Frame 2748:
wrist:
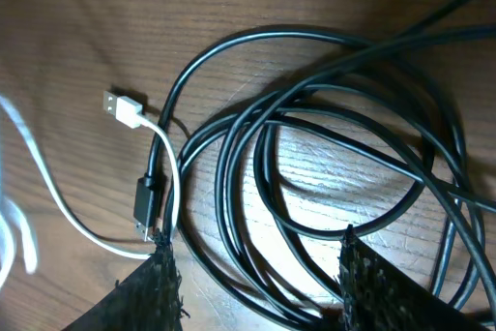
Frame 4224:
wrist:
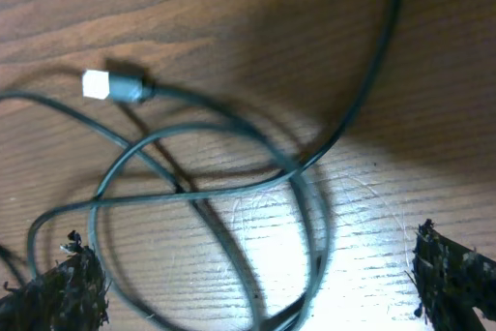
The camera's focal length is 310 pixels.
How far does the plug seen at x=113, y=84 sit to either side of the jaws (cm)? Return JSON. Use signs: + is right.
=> {"right_cm": -7.0}
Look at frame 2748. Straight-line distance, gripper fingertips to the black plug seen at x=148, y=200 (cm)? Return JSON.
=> {"result_cm": 10.4}
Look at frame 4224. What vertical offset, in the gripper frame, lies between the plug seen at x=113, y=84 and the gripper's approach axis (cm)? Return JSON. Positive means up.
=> {"up_cm": 3.8}
